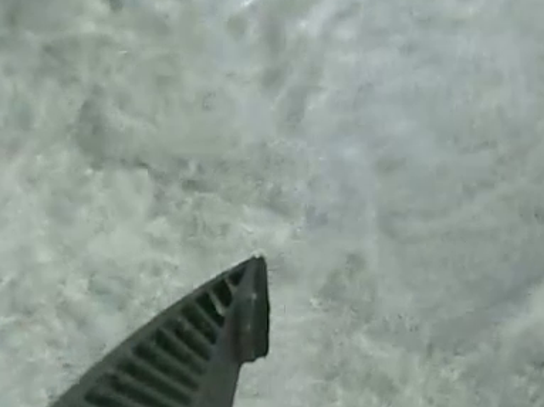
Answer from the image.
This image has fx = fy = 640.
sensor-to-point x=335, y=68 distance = 18.6 cm
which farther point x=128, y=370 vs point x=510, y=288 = Point x=510, y=288
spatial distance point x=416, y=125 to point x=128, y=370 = 11.9 cm
